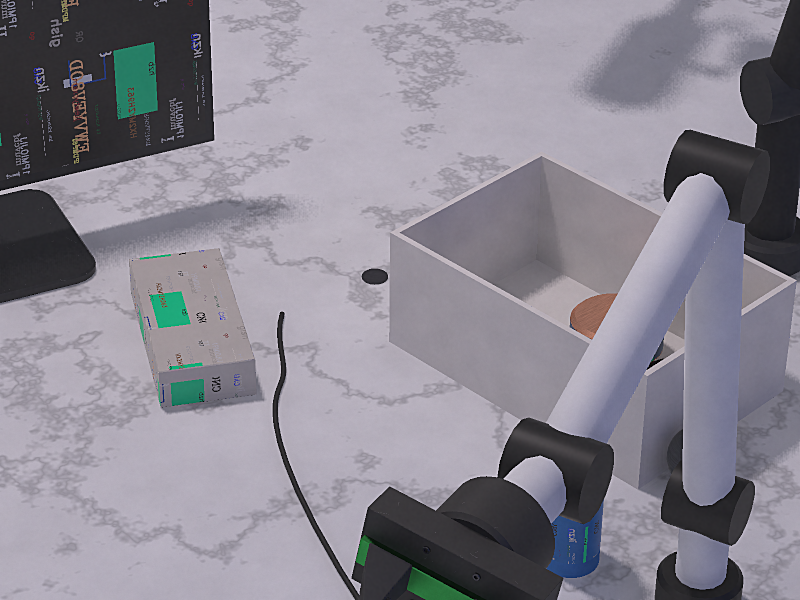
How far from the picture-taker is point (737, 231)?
168.2 centimetres

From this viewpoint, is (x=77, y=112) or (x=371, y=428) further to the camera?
(x=77, y=112)

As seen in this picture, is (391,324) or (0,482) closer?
(0,482)

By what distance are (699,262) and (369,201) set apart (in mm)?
856

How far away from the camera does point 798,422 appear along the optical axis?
214.9 cm

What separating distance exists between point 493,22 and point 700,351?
106.1cm

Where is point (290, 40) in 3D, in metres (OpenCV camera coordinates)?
(-0.122, -0.289, 2.713)

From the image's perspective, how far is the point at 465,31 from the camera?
2.73m

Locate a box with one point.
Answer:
(192,328)

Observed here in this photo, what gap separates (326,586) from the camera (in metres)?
1.97

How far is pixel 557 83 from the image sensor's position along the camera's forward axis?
2639 millimetres

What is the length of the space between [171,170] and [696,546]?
0.82 meters

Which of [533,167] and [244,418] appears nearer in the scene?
[244,418]

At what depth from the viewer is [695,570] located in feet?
6.25

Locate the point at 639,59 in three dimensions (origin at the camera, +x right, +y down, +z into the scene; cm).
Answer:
(26.4, -26.5, 268.5)

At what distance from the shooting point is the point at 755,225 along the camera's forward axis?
2.32 metres

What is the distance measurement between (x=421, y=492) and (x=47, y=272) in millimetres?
471

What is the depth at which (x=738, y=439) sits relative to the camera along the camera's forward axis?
212.8 centimetres
